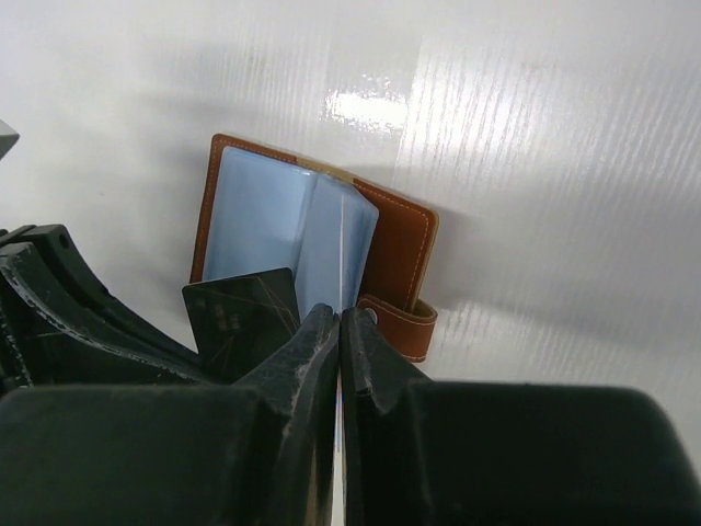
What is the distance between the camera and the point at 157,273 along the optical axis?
303 mm

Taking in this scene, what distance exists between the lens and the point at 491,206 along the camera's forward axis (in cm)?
20.6

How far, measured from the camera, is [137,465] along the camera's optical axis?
1.19 inches

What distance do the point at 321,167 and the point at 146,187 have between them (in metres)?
0.14

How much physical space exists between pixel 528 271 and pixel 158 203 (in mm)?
236

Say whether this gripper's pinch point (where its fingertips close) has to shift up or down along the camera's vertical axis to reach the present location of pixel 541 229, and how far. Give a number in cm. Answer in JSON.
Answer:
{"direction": "up", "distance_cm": 3.3}

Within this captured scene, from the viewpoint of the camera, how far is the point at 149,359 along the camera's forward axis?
0.672ft

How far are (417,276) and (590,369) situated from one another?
92 millimetres

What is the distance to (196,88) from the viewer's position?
0.861 feet

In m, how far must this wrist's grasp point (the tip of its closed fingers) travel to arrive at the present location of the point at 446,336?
0.10

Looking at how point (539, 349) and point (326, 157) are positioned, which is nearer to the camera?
point (539, 349)

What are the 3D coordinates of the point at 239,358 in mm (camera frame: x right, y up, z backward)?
(-56, -51, -221)

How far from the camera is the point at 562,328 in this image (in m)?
0.20

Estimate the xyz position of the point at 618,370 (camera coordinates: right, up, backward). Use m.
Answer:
(0.125, -0.051, -0.197)

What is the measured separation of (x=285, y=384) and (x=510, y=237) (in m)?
0.16

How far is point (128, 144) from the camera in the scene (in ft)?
0.96

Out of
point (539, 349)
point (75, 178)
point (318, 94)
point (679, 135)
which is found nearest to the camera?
point (679, 135)

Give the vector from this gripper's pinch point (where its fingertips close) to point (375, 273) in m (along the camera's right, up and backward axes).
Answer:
(0.017, 0.012, -0.075)

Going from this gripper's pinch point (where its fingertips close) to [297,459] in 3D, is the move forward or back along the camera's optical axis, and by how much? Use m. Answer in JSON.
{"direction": "back", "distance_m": 0.099}

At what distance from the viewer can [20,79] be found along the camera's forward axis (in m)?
0.33

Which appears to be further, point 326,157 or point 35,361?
point 326,157

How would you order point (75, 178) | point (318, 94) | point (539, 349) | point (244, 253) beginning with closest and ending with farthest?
point (539, 349)
point (318, 94)
point (244, 253)
point (75, 178)

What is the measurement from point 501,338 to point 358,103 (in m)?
0.14

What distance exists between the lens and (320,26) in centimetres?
22.4

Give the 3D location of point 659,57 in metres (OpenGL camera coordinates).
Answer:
(0.125, 0.081, -0.171)

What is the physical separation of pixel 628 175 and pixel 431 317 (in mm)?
105

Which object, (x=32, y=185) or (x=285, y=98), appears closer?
(x=285, y=98)
